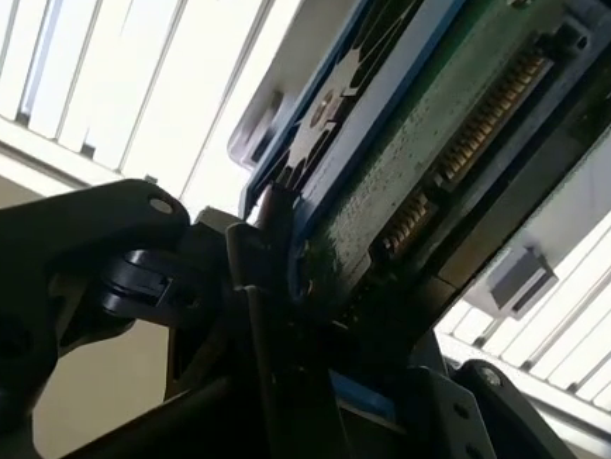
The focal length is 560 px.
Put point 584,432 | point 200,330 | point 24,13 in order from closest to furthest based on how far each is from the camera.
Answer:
point 200,330 < point 24,13 < point 584,432

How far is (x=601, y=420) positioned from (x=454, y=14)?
385 millimetres

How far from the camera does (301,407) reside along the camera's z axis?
0.077m

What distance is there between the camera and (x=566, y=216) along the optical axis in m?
0.321

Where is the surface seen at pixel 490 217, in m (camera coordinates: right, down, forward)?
(0.032, -0.002, 0.098)

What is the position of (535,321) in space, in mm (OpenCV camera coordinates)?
(150, 61, 365)

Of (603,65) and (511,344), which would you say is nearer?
(603,65)

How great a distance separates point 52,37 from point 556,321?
1.148 ft

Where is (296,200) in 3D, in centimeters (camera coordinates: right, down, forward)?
(-0.2, -0.7, 14.5)

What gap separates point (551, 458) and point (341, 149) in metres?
0.076

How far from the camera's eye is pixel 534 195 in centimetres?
9.6

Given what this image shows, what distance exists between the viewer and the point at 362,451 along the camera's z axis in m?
0.087

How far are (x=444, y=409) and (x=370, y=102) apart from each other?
0.224 ft

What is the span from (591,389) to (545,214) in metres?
0.151

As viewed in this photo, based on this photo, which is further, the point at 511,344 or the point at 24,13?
the point at 511,344

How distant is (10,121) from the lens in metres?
0.330

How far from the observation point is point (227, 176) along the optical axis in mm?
336

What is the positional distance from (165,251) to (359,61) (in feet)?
0.271

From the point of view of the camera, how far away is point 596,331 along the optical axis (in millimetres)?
365

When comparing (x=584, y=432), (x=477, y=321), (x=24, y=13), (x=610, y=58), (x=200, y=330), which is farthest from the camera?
(x=584, y=432)

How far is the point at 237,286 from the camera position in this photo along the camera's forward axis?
10.3 centimetres

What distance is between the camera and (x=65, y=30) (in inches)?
12.02

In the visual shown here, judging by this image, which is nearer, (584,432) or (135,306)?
(135,306)
